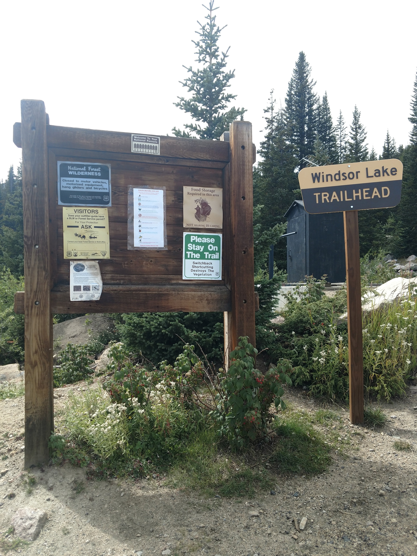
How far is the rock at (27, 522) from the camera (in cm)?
246.3
